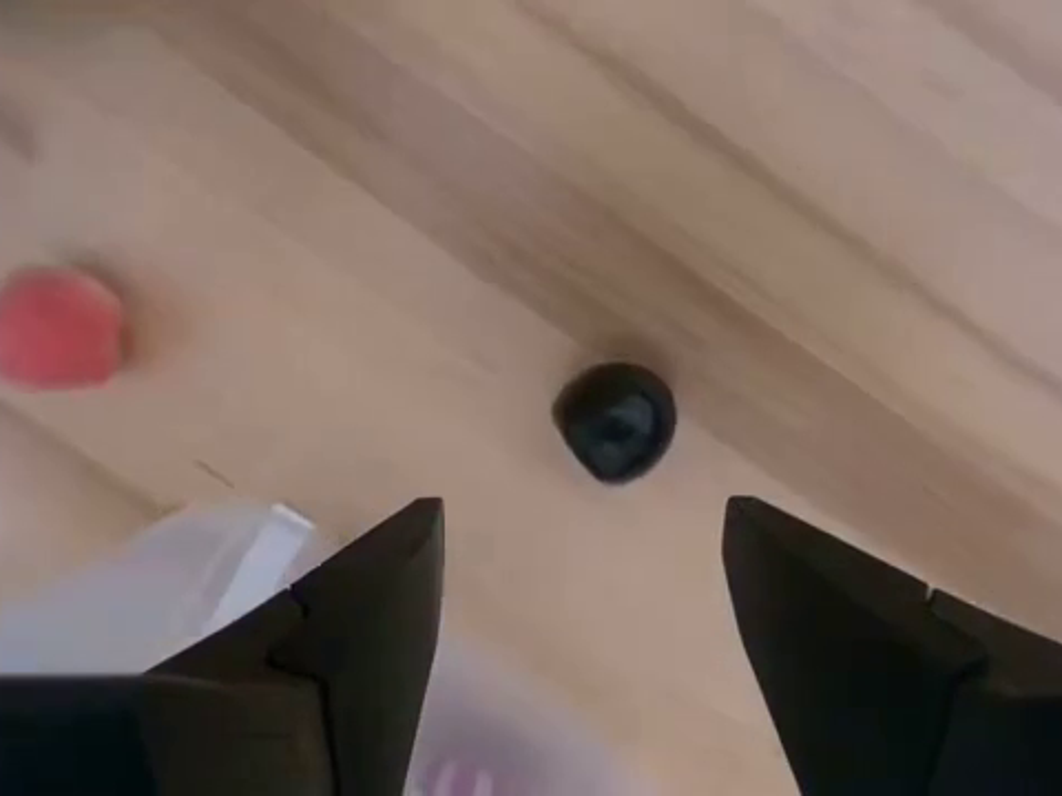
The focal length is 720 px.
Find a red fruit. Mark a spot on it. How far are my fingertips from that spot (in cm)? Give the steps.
Where the fingertips would meet: at (601, 526), depth ~ 10.9 cm
Red fruit: at (49, 330), depth ~ 16.7 cm
Forward = object depth - fingertip depth = 16.7 - 10.9 = 5.8 cm
Right of the fingertips ~ -12.3 cm
Down from the fingertips ~ -3.6 cm
Total distance = sqrt(forward**2 + right**2 + down**2) = sqrt(5.8**2 + (-12.3)**2 + (-3.6)**2) = 14.1 cm
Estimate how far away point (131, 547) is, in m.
0.214
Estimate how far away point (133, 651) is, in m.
0.230
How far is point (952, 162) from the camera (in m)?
0.137
